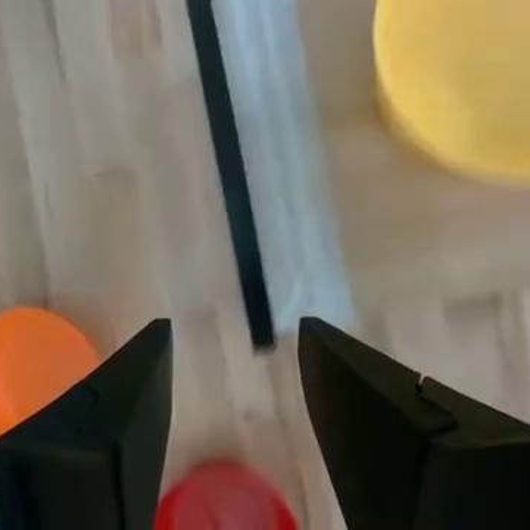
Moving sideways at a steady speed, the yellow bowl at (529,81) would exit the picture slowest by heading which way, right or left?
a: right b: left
b

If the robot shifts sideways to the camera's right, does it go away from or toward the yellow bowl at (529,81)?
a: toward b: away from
a

